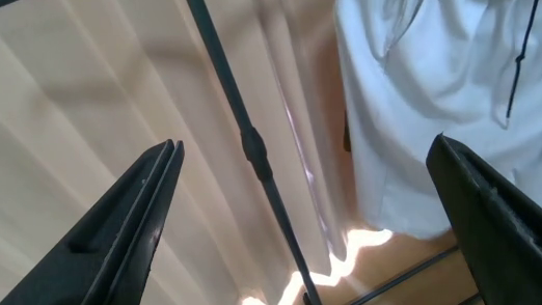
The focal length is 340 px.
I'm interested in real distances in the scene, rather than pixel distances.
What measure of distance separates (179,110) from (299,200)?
1.253ft

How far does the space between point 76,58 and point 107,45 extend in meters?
0.050

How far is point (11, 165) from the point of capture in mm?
557

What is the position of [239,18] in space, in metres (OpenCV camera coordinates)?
(-0.052, -0.226, 0.575)

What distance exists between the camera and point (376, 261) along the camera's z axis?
1115 mm

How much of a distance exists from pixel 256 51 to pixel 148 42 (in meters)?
0.183

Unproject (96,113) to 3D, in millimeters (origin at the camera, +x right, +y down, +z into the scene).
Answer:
(-291, -65, 570)

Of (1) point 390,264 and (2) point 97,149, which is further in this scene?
(1) point 390,264

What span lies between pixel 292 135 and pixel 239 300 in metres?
0.570

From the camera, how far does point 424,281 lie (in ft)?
3.446

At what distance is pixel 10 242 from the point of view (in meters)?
0.622

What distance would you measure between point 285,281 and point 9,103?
830 mm

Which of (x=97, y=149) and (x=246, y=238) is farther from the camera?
(x=246, y=238)

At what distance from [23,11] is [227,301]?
0.831m

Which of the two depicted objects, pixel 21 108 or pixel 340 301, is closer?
pixel 21 108

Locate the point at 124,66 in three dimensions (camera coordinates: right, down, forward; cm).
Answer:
(-23.5, -13.7, 54.9)

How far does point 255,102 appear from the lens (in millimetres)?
667

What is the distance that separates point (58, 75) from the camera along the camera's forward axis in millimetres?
521

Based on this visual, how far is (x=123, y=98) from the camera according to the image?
574mm

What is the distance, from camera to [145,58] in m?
0.555

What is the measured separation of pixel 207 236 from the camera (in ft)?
2.642
